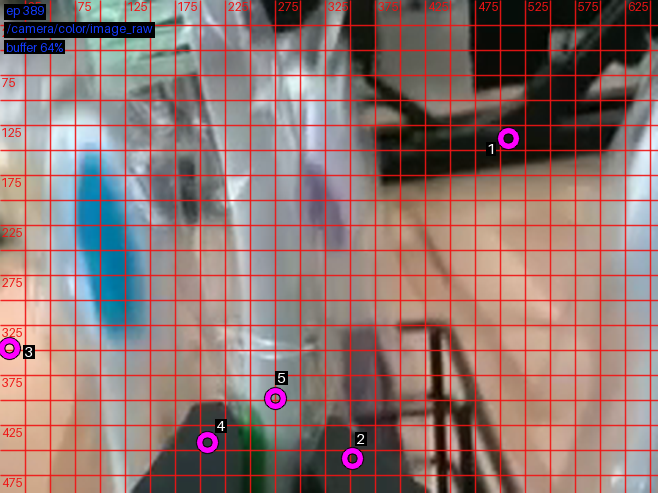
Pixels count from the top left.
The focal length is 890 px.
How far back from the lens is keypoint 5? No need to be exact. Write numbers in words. ninety-six millimetres
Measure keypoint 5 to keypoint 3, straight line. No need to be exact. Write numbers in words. four hundred fifteen millimetres
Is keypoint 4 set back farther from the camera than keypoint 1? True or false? false
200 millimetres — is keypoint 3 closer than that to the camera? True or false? false
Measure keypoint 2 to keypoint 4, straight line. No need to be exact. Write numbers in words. fifteen millimetres
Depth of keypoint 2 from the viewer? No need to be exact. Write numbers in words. ninety millimetres
